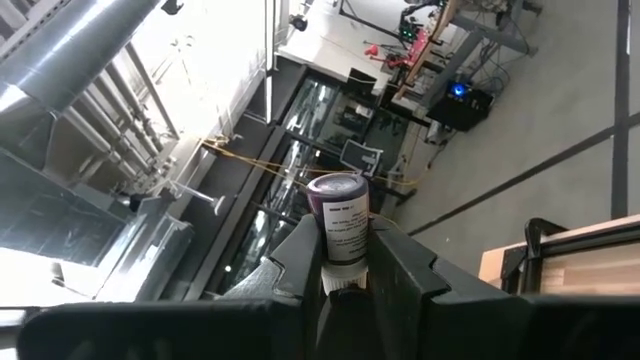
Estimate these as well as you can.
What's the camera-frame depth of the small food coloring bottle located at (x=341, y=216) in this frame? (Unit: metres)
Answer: I'd estimate 0.09 m.
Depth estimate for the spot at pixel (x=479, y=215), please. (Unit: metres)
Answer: Depth: 2.63 m.
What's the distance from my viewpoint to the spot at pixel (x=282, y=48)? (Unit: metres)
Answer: About 4.84 m from the camera.
